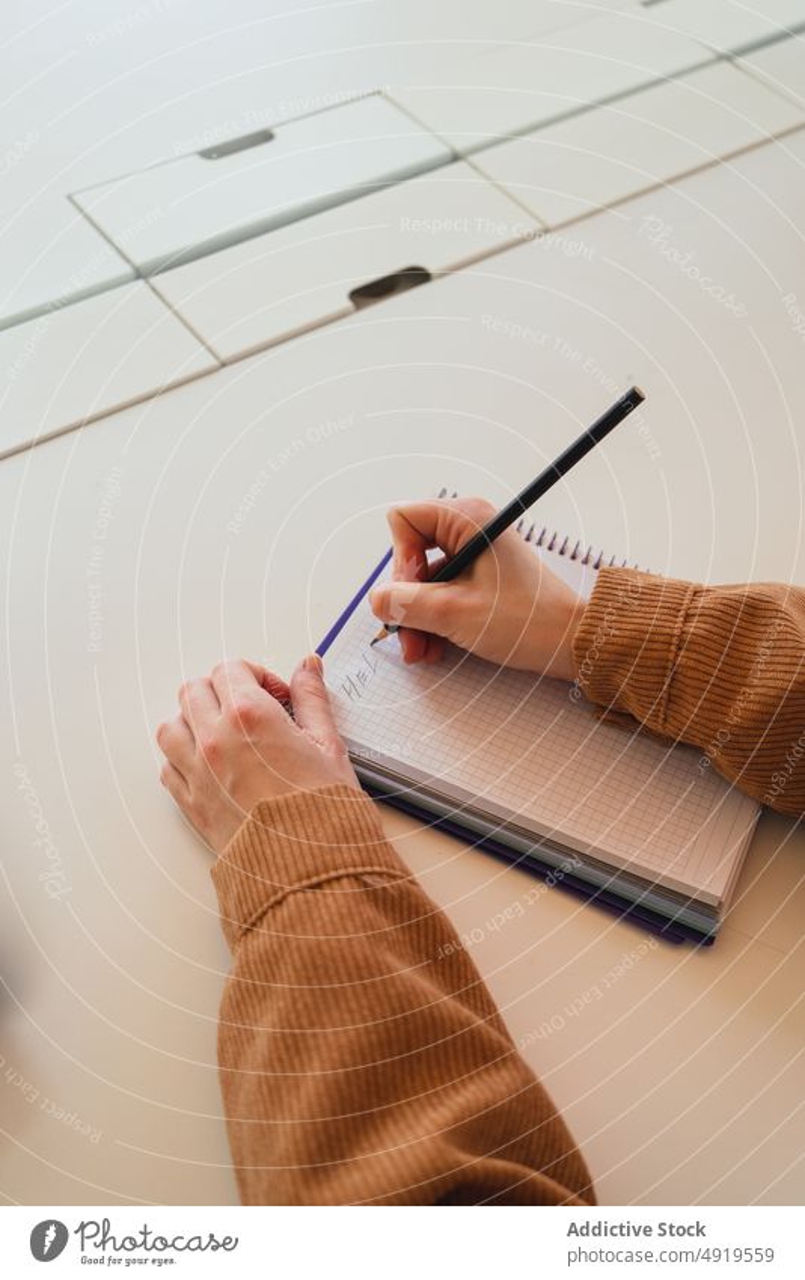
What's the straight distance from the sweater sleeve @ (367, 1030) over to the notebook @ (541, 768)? about 6.0 in
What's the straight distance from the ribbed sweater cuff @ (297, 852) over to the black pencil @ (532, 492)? about 7.7 in
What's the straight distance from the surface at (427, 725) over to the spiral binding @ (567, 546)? about 5.3 in
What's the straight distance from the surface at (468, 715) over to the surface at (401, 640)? about 1.8 in
